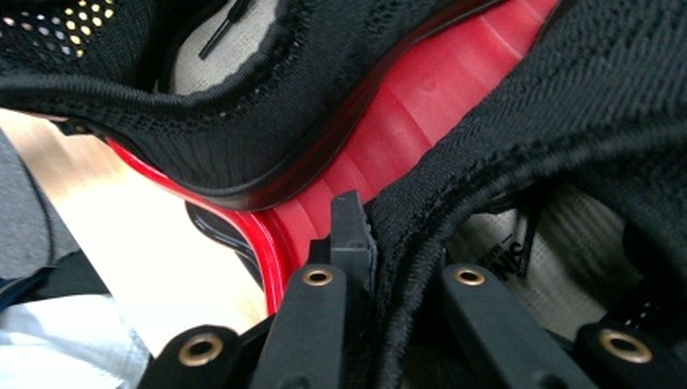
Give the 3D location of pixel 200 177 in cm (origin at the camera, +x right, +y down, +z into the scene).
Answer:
(-5.4, -0.6, 13.3)

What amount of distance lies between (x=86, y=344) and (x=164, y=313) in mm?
116

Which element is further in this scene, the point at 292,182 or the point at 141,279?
the point at 141,279

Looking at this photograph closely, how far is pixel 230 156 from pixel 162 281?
16.21 inches

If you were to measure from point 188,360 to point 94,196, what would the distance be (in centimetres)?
51.9

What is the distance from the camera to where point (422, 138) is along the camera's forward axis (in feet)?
0.573

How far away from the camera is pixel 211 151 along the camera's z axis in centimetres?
11.3

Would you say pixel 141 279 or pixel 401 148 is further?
pixel 141 279

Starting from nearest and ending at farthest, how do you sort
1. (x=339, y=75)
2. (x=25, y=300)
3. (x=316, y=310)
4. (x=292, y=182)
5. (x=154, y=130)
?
(x=316, y=310), (x=154, y=130), (x=339, y=75), (x=292, y=182), (x=25, y=300)

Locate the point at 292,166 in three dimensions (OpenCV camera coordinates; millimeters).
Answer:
(-21, -12, 147)

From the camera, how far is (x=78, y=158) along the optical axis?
479 mm

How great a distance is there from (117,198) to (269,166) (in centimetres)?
43.7

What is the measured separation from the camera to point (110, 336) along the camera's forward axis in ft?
1.541

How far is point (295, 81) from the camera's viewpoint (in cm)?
10.4

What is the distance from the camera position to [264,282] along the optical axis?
0.190 metres

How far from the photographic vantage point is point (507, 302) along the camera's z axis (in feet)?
0.204

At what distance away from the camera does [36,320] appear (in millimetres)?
458

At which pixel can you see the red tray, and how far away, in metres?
(422,106), 0.173 metres
